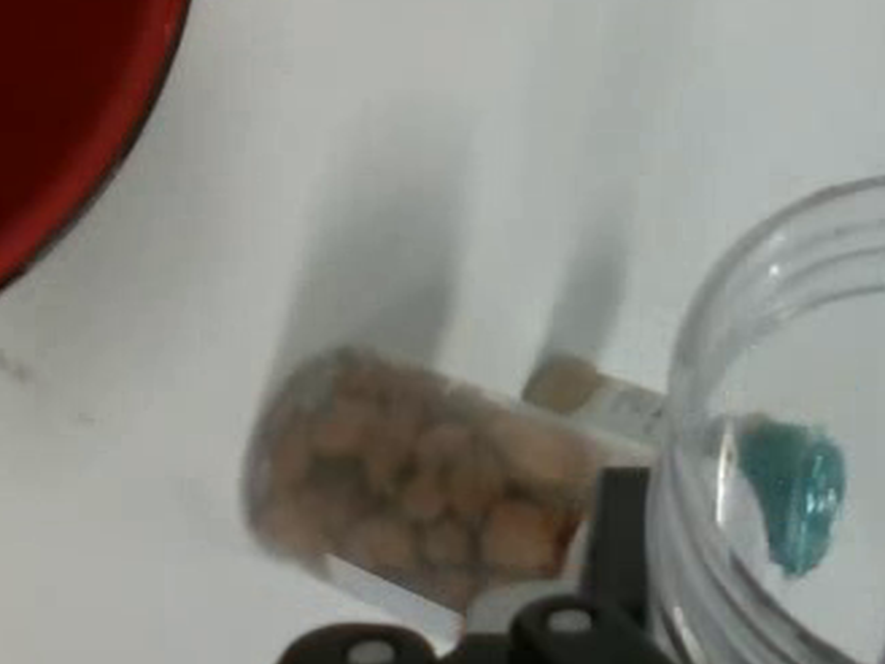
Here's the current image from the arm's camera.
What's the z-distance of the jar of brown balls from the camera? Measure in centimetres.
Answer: around 40.6 cm
